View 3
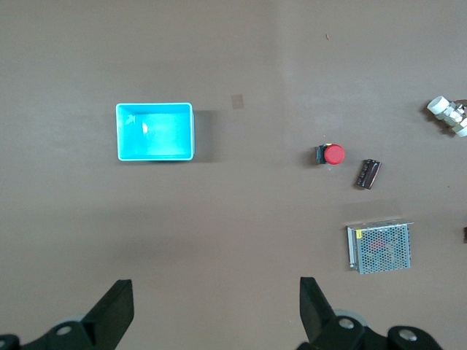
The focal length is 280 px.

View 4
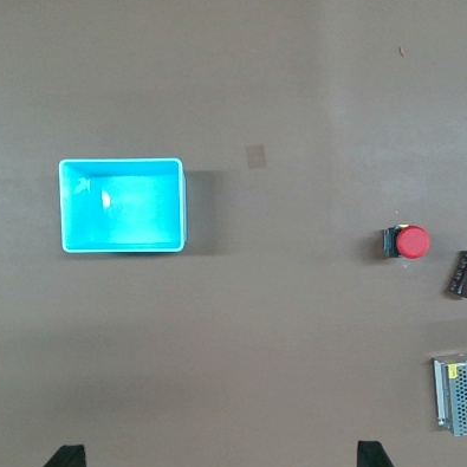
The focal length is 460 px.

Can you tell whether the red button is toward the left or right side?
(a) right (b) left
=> (a)
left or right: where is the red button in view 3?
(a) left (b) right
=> (b)
